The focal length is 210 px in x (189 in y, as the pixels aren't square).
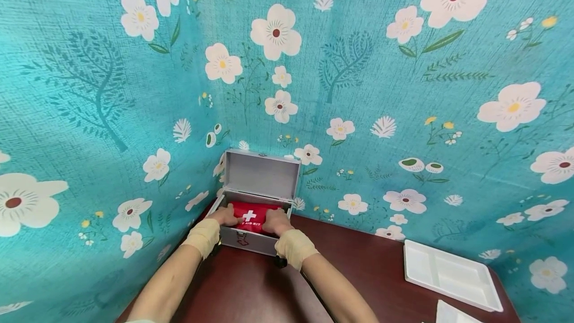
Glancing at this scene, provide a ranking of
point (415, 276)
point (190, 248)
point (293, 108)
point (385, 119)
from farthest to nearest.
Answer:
point (415, 276) > point (293, 108) > point (385, 119) > point (190, 248)

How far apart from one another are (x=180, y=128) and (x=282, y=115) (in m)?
0.266

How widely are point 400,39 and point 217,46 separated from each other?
15.28 inches

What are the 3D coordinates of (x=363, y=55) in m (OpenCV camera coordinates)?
(0.168, -0.246, 0.442)

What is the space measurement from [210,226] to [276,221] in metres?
0.161

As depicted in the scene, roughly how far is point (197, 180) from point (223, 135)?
0.177m

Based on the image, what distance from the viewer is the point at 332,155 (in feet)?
2.080

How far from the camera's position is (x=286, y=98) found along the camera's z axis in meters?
0.554

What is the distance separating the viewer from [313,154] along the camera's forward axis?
2.171ft

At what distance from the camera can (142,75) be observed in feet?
1.058

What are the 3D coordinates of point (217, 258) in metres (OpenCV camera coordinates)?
(-0.196, 0.325, 0.640)

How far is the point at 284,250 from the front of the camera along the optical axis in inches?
18.45

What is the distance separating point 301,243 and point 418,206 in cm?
40.5

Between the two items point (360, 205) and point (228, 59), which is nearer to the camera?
point (228, 59)

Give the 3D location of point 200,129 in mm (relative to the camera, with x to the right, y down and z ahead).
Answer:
(-209, -91, 536)

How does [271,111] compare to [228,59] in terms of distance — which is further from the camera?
[271,111]

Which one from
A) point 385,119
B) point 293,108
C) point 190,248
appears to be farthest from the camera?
point 293,108

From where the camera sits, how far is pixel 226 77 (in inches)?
21.64

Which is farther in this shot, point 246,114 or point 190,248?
point 246,114

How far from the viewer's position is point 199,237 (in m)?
0.469

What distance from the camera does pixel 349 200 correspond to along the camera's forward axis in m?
0.712

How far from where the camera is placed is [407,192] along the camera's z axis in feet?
2.046

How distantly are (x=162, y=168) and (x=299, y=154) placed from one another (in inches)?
15.51
